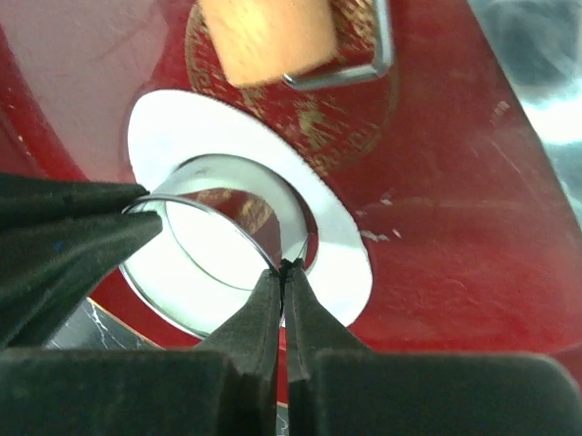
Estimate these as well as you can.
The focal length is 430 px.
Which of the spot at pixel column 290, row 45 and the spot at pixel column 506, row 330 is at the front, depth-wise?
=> Pretty sure it's the spot at pixel column 290, row 45.
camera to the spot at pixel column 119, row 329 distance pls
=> Looks like 28.2 cm.
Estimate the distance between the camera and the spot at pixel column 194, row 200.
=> The spot at pixel column 194, row 200 sits about 14.1 cm away.
